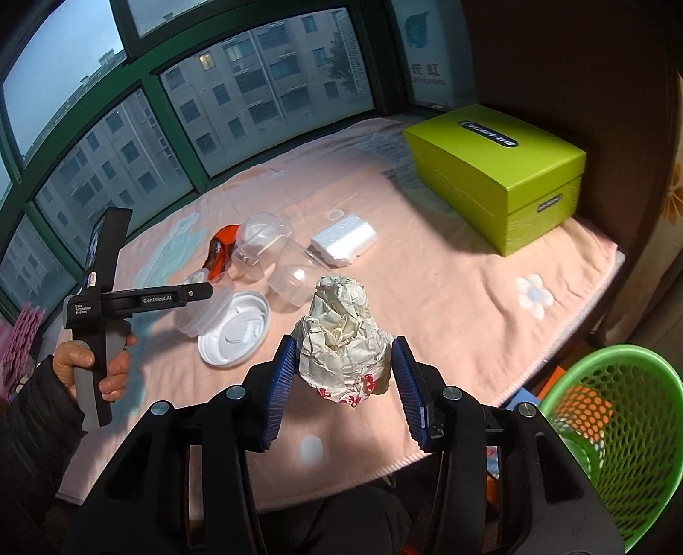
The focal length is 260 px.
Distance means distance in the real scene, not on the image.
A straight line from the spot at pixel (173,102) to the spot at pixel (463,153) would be 71.5 centimeters long.
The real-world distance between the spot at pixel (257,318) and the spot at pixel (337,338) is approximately 18.9 centimeters.
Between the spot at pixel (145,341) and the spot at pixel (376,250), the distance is 36.0 centimeters.
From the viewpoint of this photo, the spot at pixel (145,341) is 30.7 centimeters away.
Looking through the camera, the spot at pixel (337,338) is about 10.8 centimeters away.
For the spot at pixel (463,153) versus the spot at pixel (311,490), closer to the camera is the spot at pixel (311,490).
